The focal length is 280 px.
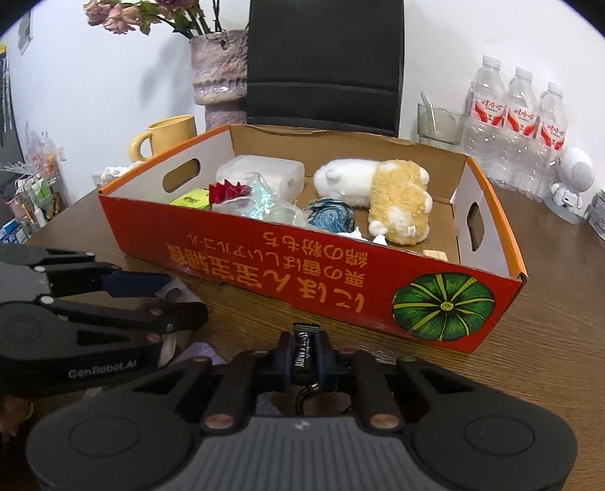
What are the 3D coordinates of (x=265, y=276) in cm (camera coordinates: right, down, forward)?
(-2.6, 0.3, 18.2)

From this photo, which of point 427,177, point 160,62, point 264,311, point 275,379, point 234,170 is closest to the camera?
point 275,379

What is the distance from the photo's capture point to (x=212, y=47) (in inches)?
14.31

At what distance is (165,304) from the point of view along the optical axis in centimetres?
15.0

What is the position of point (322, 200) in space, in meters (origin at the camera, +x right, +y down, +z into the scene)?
(0.018, -0.071, 0.276)

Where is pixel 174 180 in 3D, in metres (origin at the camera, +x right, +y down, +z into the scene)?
(-0.152, -0.107, 0.293)

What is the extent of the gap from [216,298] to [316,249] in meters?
0.097

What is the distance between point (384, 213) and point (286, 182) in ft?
0.371

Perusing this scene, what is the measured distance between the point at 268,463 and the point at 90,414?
4.4cm

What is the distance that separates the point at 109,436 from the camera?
0.041m

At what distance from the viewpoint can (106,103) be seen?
68.2cm

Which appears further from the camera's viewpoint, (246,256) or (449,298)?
(246,256)

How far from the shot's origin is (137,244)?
221 millimetres

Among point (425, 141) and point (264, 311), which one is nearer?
point (264, 311)

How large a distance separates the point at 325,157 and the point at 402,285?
9.83 inches

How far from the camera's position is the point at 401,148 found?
30.0 centimetres

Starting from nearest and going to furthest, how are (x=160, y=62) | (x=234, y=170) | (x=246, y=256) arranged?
(x=246, y=256), (x=234, y=170), (x=160, y=62)

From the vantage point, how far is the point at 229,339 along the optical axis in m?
0.179

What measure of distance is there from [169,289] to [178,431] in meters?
0.162

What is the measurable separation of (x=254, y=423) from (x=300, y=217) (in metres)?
0.154

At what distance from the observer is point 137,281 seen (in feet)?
0.575

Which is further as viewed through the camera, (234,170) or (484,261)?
(234,170)

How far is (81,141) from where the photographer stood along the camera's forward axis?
86.3cm
